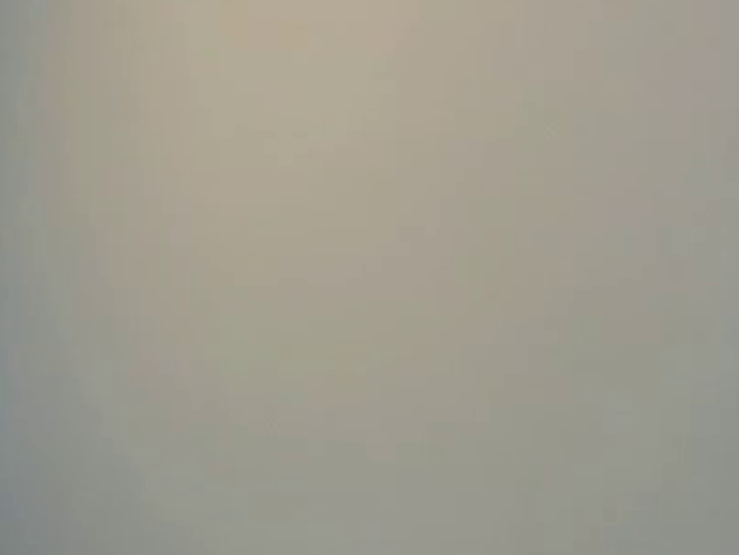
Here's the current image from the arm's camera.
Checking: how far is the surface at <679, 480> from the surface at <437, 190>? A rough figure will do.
87 mm
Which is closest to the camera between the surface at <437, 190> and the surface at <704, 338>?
the surface at <704, 338>
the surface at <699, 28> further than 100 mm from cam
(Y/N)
Y
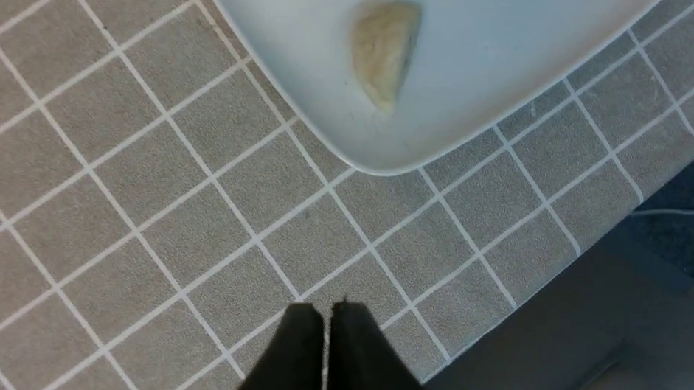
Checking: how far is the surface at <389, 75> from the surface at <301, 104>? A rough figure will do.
47 mm
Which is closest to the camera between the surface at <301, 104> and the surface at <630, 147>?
the surface at <301, 104>
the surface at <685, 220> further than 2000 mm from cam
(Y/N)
N
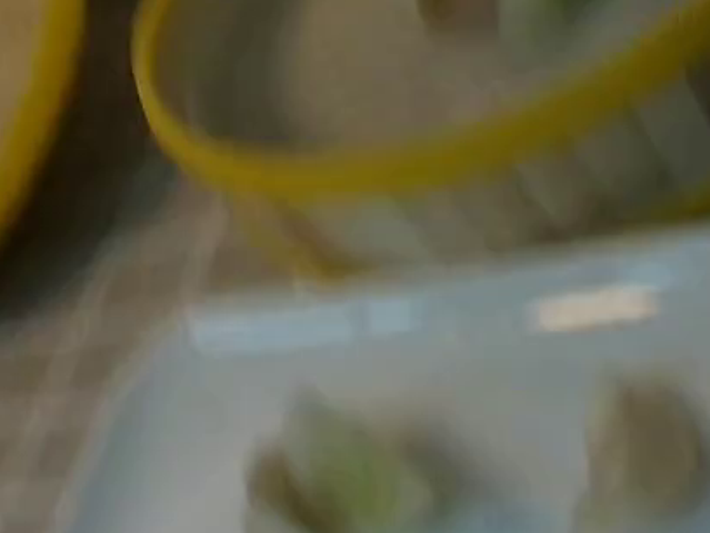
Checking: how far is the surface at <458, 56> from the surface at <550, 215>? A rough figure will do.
127 mm
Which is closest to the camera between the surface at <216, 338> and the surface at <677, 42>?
the surface at <677, 42>
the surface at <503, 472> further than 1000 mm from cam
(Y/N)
N
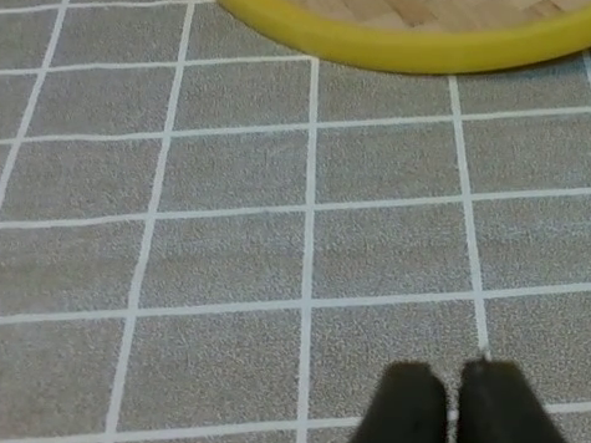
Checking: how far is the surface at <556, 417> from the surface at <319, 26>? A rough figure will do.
174 mm
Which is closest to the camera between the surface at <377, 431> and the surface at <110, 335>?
the surface at <377, 431>
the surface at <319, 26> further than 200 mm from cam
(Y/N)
Y
